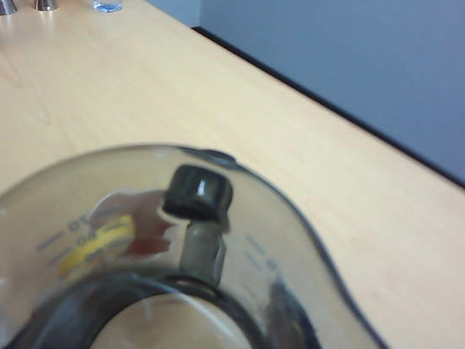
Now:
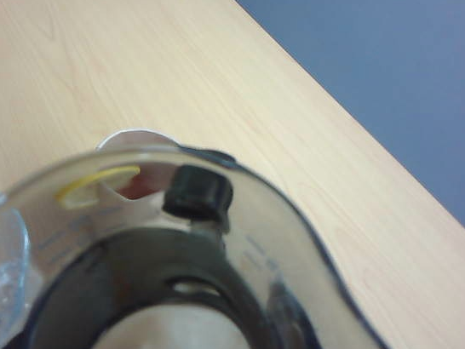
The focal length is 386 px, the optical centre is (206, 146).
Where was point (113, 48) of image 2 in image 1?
[105, 117]
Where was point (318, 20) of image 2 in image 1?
[306, 34]
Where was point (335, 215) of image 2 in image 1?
[349, 225]
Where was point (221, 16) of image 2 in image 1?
[202, 60]
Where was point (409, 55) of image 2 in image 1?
[403, 45]
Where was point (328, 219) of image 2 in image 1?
[342, 230]
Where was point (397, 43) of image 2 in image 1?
[388, 37]
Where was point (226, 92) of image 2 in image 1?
[219, 130]
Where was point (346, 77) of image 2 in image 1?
[348, 81]
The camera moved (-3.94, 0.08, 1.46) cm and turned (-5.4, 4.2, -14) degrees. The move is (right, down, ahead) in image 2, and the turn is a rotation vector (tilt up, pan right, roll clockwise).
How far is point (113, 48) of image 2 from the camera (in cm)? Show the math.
Match in image 1: (105, 117)
Lens distortion: small
Corrected for the turn = (105, 117) rotated by (5.4, -4.2, 14) degrees = (88, 51)
Shift in x = 88 - 113 = -25 px
Pixels from centre = 88 - 206 = -118 px
Depth = (focal length * move right - pixels from centre * move ahead) / shift = (386 * (-3.94) - (-118) * 1.46) / (-25) = (-1520.84 - (-172.28)) / (-25) = -1348.56 / (-25) = 53.9 cm
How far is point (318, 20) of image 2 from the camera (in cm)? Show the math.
Match in image 1: (306, 34)
Lens distortion: small
Corrected for the turn = (306, 34) rotated by (5.4, -4.2, 14) degrees = (308, 21)
Shift in x = 308 - 318 = -10 px
Pixels from centre = 308 - 206 = 102 px
Depth = (focal length * move right - pixels from centre * move ahead) / shift = (386 * (-3.94) - 102 * 1.46) / (-10) = (-1520.84 - 148.92) / (-10) = -1669.76 / (-10) = 167.0 cm
